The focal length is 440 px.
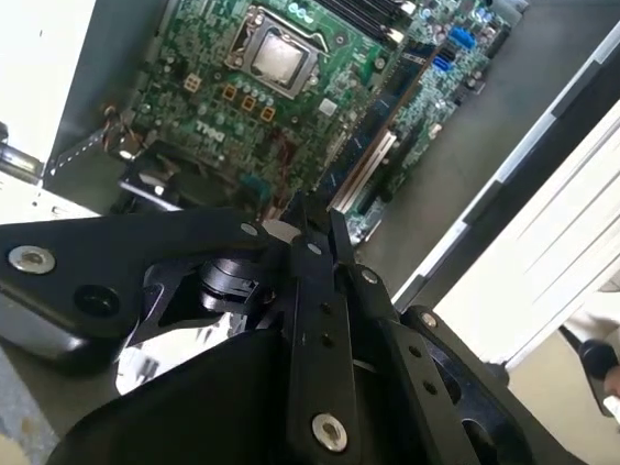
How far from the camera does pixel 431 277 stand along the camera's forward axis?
288 mm

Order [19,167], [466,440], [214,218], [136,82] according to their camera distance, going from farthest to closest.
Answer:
[136,82], [19,167], [214,218], [466,440]

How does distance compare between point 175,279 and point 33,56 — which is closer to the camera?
point 175,279

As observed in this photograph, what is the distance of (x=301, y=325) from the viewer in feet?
0.271

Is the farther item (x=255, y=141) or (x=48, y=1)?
(x=255, y=141)

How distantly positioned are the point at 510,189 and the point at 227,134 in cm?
24.3

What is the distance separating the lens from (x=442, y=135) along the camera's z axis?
0.390m

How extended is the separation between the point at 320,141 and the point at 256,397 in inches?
13.59

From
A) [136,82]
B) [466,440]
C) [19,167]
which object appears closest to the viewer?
[466,440]

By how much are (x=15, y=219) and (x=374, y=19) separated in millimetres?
293

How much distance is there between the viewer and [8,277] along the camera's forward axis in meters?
0.063

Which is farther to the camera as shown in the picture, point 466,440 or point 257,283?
point 257,283

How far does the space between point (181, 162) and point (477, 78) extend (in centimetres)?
25.5

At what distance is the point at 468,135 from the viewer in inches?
13.82

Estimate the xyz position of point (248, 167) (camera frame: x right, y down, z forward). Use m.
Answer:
(-0.057, -0.061, 0.407)

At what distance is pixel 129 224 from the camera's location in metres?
0.088

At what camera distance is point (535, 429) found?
89 millimetres

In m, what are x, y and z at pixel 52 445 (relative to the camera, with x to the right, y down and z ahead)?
(-0.035, 0.029, 0.057)

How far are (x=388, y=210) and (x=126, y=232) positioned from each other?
14.20 inches

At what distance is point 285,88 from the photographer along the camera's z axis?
371mm

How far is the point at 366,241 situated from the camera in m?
0.443

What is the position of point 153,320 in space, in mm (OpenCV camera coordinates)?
(-33, 18, 90)

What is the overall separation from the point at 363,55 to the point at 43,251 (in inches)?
13.43
